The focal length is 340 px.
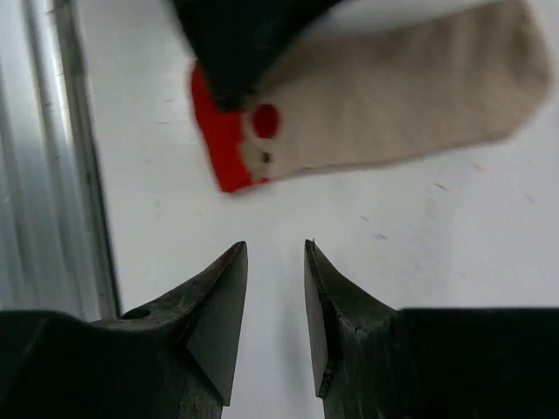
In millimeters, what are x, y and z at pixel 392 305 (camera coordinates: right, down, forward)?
(73, 67, 236)

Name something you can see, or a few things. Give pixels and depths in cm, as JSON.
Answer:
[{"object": "socks", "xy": [410, 97], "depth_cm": 22.2}]

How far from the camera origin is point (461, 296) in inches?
9.25

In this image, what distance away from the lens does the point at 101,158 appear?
0.23 metres

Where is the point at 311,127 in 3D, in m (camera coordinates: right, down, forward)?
(0.016, -0.053, 0.225)

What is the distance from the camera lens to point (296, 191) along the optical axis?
229 millimetres

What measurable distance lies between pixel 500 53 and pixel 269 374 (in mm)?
264

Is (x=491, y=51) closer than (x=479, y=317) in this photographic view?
No

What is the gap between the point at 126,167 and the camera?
0.23 metres

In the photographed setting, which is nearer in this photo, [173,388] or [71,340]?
[71,340]

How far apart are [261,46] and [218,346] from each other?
0.476 feet

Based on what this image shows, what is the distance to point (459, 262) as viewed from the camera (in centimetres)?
23.3

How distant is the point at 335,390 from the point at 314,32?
21.4 cm

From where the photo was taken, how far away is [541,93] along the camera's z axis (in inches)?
8.71

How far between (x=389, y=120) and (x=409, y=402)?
21.1 cm

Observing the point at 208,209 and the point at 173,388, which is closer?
the point at 173,388

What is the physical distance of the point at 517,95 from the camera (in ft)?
0.73

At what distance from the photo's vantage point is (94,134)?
226 millimetres
